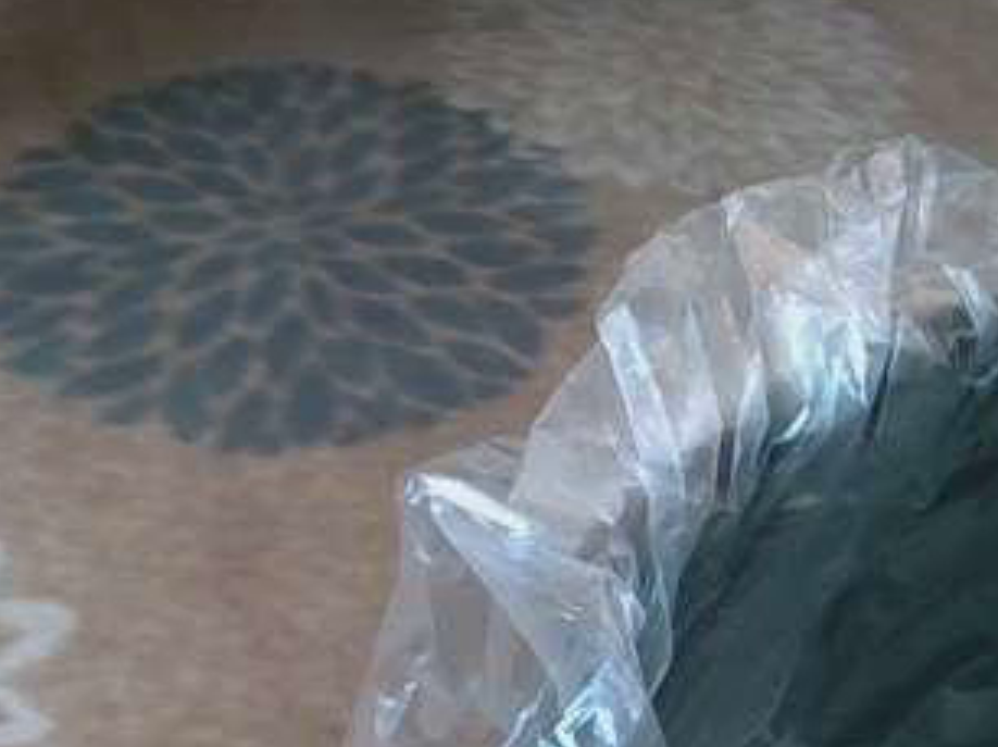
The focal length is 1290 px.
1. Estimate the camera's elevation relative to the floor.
48.8 centimeters
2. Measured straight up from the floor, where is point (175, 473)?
0.0 centimeters
